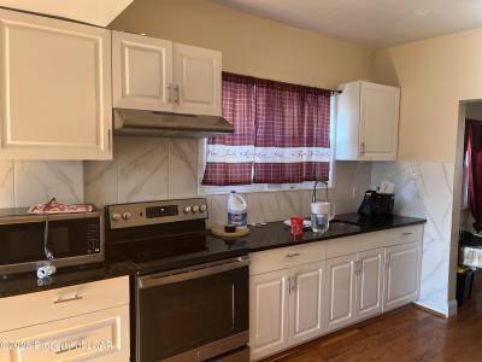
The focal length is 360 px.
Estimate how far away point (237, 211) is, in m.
2.878
